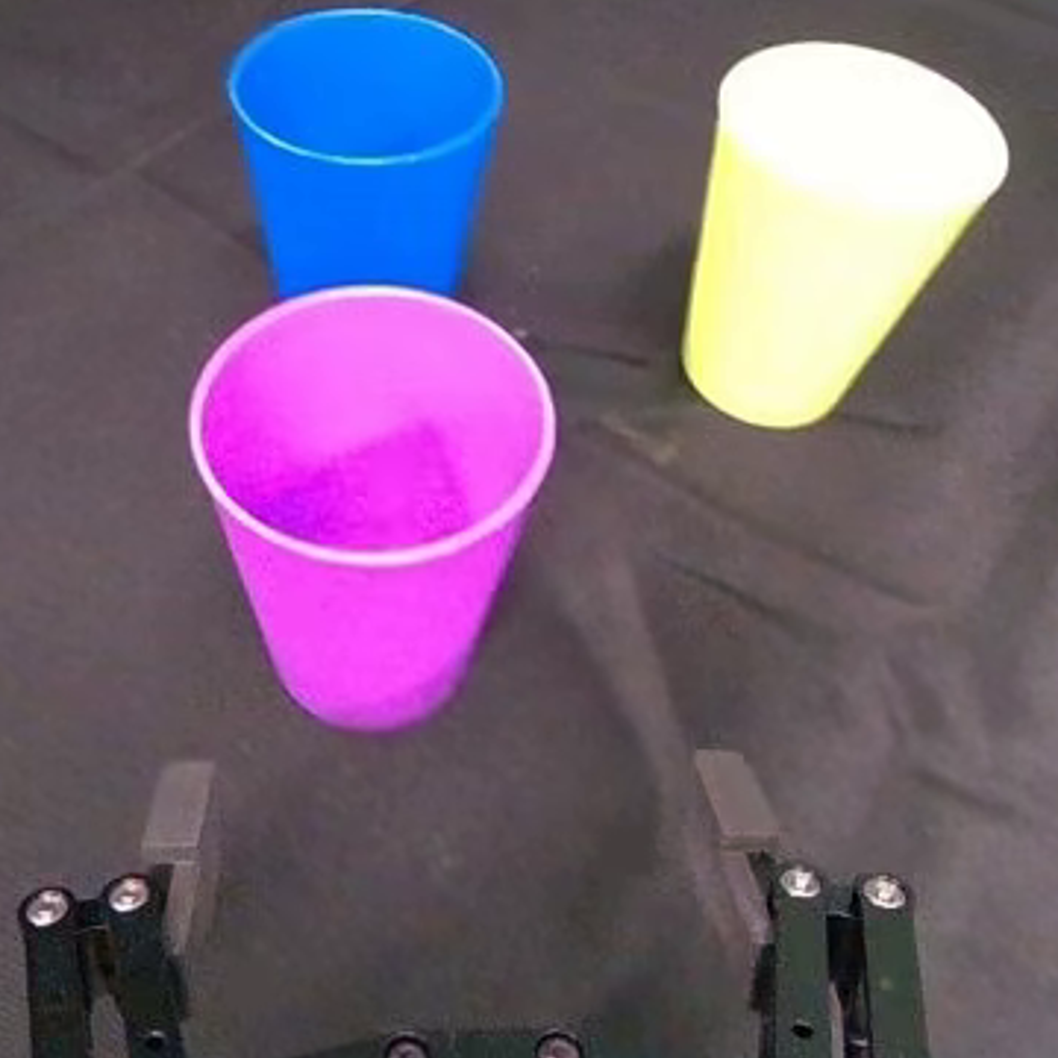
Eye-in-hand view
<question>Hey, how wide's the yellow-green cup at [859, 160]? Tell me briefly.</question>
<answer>Width-wise, the yellow-green cup at [859, 160] comes in at 2.1 in.</answer>
